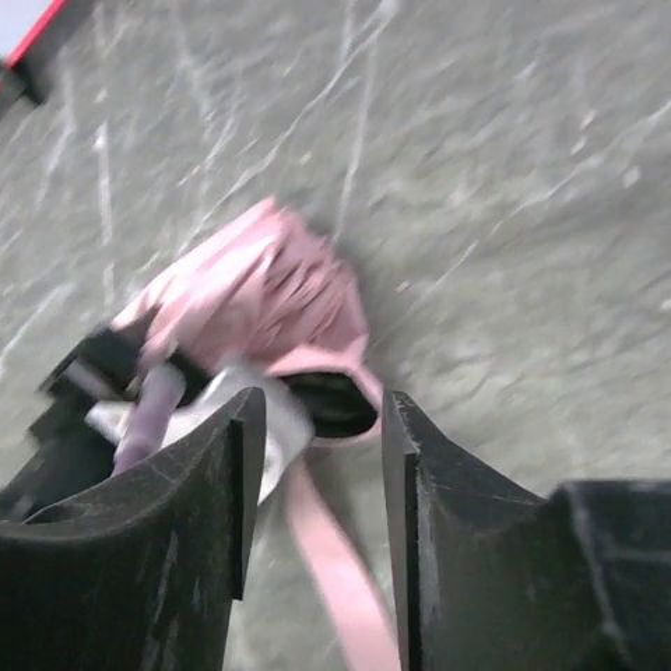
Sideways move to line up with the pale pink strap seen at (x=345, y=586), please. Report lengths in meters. Just about 0.005 m to the right.
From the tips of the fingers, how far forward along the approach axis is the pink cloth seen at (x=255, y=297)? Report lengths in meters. Approximately 0.117 m.
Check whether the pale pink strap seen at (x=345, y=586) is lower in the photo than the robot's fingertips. Yes.
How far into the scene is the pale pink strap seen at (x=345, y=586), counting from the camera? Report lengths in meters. Estimated at 0.326 m.
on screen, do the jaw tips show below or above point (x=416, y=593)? The jaw tips appear above point (x=416, y=593) in the image.
